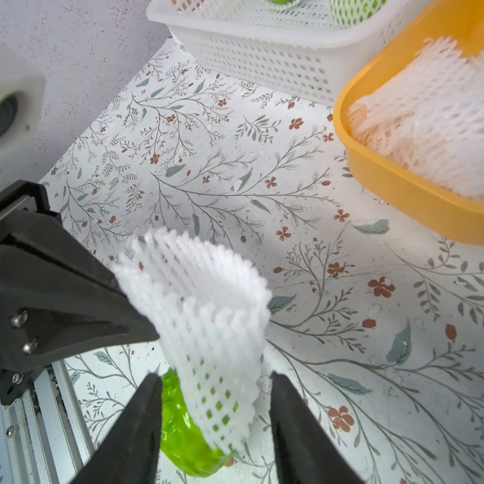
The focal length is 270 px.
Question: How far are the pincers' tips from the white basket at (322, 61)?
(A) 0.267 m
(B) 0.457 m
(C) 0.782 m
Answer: (A)

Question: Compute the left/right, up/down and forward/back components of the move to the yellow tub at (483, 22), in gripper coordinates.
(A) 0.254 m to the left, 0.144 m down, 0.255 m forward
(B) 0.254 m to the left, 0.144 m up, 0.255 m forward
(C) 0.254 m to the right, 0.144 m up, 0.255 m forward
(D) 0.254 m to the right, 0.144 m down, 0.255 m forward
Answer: (C)

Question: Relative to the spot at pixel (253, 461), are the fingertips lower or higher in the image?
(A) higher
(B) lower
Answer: (A)

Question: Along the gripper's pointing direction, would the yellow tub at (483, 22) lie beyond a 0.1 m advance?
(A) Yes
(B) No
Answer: (A)

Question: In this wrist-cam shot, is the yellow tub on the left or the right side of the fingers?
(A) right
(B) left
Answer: (A)

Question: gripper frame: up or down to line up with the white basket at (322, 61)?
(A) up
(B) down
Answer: (A)

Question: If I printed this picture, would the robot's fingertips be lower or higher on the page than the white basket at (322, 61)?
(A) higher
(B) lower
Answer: (B)

